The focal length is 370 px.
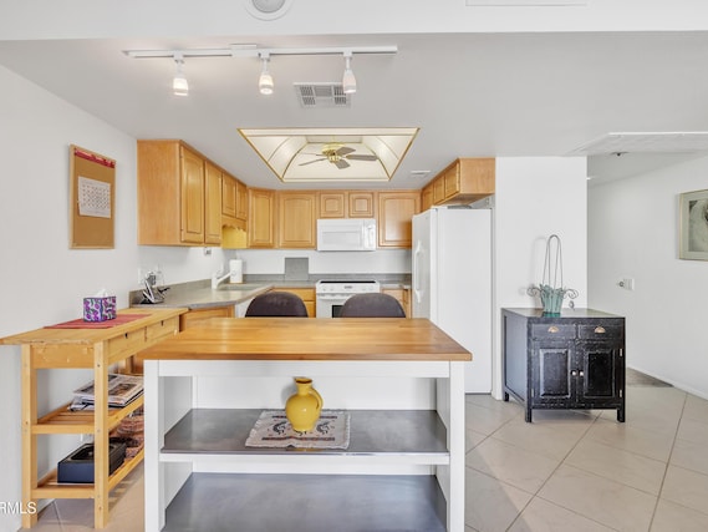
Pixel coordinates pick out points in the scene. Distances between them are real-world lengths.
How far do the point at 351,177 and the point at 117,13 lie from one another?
3169mm

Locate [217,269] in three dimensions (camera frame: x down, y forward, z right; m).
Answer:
(0.05, 4.63, -1.75)

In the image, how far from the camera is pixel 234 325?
1802 millimetres

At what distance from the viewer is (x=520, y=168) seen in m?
3.38

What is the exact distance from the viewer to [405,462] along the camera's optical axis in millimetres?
1264

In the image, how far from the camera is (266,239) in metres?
4.88

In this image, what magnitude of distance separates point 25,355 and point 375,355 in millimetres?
1683

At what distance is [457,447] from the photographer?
1.29m

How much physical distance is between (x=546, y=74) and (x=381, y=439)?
6.06 feet

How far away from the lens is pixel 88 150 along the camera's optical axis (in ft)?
7.54

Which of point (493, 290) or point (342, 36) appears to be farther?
point (493, 290)

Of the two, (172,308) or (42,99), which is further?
(172,308)

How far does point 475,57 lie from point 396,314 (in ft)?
4.65

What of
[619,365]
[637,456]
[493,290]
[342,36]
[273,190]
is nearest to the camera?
[342,36]

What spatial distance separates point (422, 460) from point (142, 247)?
267cm

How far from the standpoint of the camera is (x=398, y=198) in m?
4.90

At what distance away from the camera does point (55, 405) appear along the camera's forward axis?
6.59 ft

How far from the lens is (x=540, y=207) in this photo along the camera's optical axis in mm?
3402

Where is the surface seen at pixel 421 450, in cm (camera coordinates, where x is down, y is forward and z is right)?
(65, 130, 24)

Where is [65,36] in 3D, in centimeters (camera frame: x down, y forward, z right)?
(-94, 147, -118)

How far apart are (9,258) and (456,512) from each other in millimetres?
2257

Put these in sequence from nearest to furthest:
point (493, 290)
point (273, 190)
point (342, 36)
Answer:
1. point (342, 36)
2. point (493, 290)
3. point (273, 190)

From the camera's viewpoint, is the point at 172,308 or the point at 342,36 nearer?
the point at 342,36
